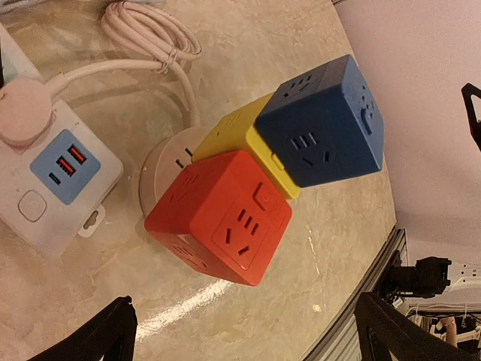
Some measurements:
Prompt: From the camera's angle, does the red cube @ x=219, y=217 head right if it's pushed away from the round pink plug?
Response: yes

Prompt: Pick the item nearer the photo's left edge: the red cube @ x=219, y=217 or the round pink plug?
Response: the round pink plug

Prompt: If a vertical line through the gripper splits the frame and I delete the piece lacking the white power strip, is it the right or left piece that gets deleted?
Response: right

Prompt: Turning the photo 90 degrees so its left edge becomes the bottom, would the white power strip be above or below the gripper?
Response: below

